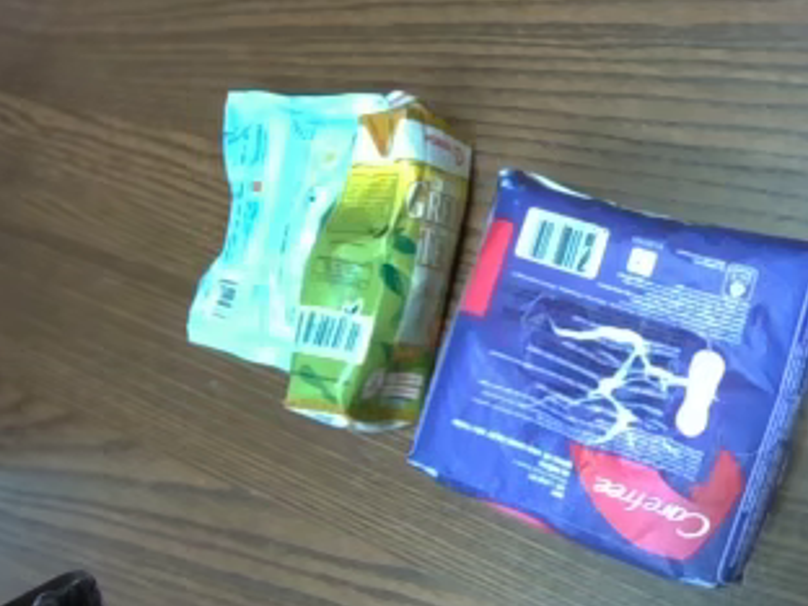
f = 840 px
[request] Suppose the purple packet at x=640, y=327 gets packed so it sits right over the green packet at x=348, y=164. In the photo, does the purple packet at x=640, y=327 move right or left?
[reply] left
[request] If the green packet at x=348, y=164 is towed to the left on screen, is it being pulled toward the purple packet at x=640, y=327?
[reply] no
